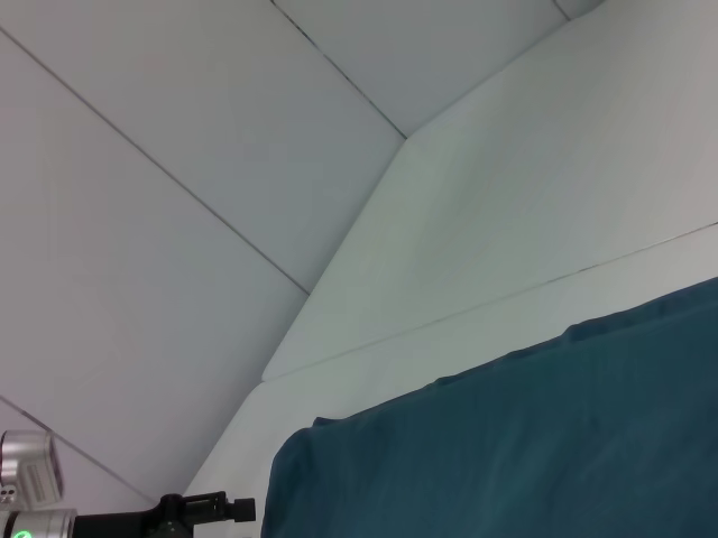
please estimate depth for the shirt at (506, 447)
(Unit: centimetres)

44.3 centimetres

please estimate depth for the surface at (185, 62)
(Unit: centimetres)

111.1 centimetres

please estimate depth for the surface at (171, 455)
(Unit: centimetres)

97.5 centimetres

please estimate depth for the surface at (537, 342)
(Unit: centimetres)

51.9 centimetres

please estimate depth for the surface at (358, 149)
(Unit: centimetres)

125.3 centimetres

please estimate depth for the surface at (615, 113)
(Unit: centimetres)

68.6 centimetres

